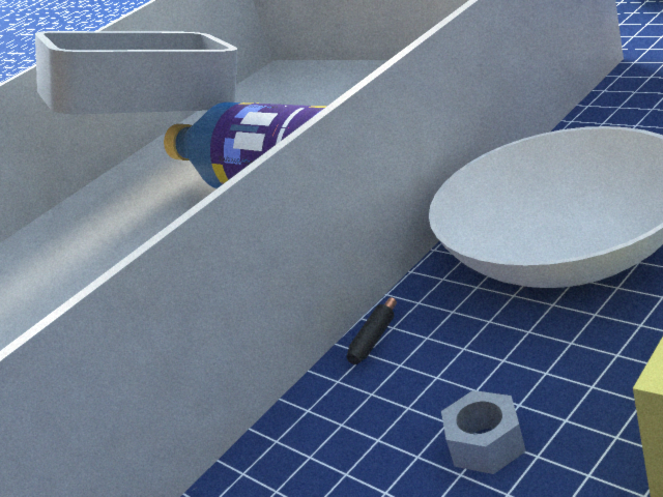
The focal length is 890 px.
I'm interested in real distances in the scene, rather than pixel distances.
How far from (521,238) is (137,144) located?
0.450 meters

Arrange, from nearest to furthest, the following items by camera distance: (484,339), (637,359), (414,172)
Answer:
(637,359), (484,339), (414,172)

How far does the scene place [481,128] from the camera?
57.9 cm

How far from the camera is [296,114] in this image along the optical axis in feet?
2.023

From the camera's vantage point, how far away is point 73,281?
2.163ft

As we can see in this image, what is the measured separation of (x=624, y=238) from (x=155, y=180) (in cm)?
42.4

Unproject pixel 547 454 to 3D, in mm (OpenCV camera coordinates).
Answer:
(94, 89, 391)

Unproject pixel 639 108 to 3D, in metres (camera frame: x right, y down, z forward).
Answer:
(0.216, -0.099, 0.634)

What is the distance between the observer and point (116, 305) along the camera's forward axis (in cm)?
39.0

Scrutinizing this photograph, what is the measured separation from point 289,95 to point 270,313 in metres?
0.436

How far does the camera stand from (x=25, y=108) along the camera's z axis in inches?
30.00

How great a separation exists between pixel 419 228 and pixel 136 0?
1.081 m

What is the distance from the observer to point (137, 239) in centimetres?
68.7

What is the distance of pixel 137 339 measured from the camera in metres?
0.401

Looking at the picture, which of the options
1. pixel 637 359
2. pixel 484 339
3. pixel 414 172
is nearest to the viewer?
pixel 637 359

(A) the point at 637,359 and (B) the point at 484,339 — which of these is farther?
(B) the point at 484,339

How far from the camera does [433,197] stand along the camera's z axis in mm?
552

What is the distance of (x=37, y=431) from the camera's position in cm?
37.0

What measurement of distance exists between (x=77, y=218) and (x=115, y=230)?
0.205 feet

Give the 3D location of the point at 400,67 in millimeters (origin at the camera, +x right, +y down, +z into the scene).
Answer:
(39, -103, 510)

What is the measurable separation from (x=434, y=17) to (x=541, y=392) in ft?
1.518

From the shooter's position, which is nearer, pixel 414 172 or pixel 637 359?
pixel 637 359
